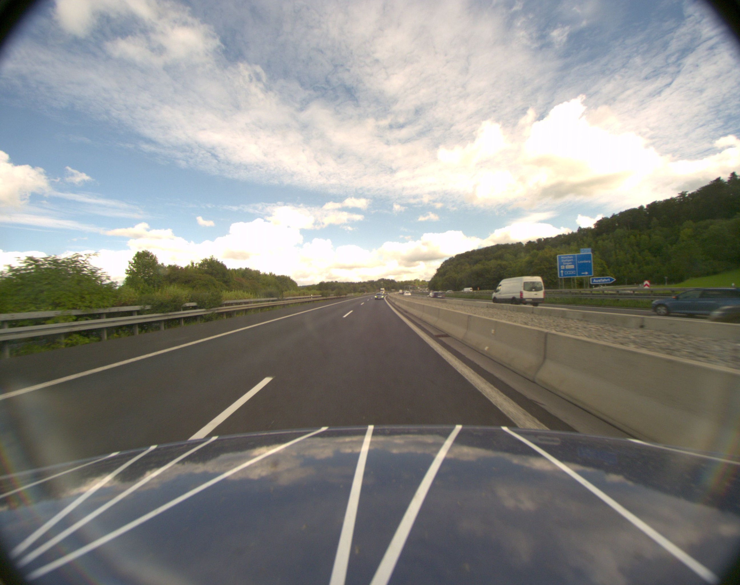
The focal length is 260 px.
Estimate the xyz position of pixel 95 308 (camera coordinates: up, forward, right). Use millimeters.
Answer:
(-480, 9283, -9873)

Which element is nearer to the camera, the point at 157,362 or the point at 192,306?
the point at 157,362

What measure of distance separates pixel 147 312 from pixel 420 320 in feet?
43.7

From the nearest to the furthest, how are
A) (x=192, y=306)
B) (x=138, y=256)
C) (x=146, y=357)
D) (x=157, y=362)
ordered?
(x=157, y=362)
(x=146, y=357)
(x=192, y=306)
(x=138, y=256)

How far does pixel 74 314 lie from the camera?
885cm

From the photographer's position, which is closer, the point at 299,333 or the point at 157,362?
the point at 157,362

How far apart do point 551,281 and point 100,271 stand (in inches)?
975

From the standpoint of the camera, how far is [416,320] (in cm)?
1516

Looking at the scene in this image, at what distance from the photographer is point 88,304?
9.24 m

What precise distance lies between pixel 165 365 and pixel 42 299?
6007mm

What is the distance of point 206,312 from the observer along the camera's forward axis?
15.4m

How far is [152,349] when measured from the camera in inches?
319

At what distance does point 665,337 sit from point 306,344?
8.40 m

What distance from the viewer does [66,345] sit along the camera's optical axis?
328 inches

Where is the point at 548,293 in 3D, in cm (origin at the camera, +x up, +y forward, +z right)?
(15, 1876, 1281)

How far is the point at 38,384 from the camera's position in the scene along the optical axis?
510 centimetres

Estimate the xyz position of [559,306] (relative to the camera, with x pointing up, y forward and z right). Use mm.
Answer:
(-866, 19594, 14167)

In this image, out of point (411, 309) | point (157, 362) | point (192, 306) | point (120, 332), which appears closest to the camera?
point (157, 362)

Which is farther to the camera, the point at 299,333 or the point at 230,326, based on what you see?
the point at 230,326

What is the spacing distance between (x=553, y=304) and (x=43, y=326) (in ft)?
84.9

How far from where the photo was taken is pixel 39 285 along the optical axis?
27.6 ft

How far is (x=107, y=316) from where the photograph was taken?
414 inches

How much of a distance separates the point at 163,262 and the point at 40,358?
58169 mm
